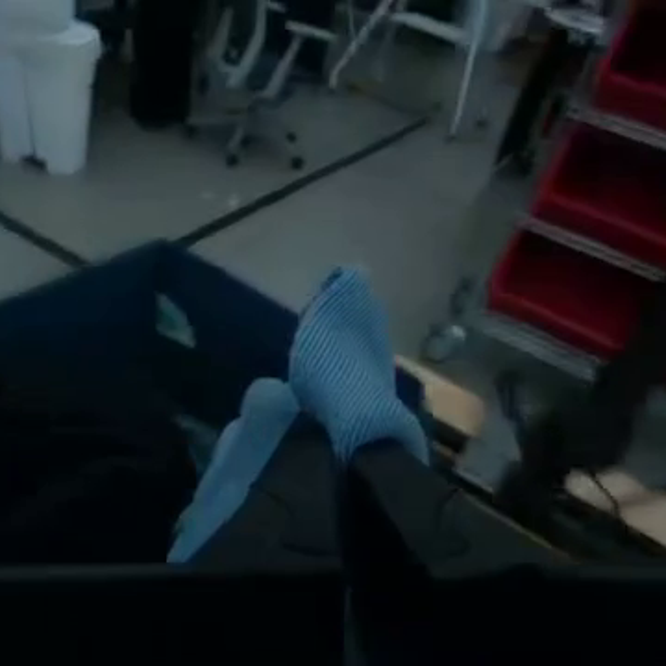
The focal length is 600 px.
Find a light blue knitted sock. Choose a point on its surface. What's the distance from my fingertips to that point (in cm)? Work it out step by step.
Where the fingertips would meet: at (344, 443), depth ≈ 11.0 cm
Light blue knitted sock: at (341, 357), depth ≈ 11.0 cm
Ahead = object depth − fingertip depth = 11.0 − 11.0 = 0.0 cm
Right of the fingertips ≈ -0.1 cm
Down from the fingertips ≈ -1.6 cm
Distance = √(ahead² + right² + down²) = √(0.0² + (-0.1)² + (-1.6)²) = 1.6 cm
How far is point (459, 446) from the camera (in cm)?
73.0
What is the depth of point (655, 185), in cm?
162.6
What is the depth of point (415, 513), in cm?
6.9
